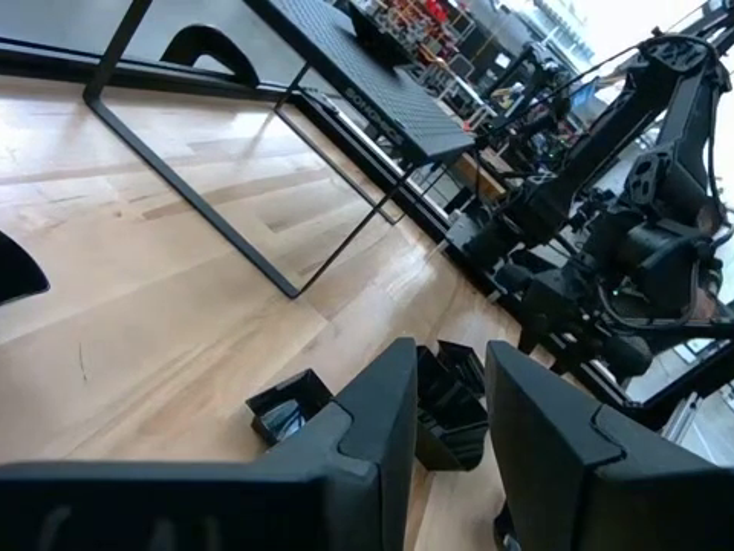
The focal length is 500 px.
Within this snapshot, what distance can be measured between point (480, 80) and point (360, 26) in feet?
10.349

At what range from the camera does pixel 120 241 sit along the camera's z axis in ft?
1.089

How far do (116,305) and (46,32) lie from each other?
0.268 metres

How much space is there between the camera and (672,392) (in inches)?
28.21

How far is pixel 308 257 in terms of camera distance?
475 mm

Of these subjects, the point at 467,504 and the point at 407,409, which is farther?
the point at 467,504

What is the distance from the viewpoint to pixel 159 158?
42.7cm

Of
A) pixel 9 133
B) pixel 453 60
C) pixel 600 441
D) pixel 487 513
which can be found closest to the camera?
pixel 600 441

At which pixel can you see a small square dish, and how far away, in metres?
[286,406], 0.306 metres

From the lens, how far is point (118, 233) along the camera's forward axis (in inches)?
13.20

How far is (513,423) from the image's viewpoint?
83 mm

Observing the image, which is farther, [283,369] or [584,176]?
[584,176]

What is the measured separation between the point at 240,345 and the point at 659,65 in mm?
594

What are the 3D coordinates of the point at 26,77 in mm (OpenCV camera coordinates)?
(-250, -146, 390)

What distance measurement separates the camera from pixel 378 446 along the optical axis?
0.201ft

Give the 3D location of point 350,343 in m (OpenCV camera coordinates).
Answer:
(-0.012, 0.057, 0.422)

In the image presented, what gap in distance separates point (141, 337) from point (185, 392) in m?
0.041

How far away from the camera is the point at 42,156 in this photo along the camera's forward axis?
1.118 ft
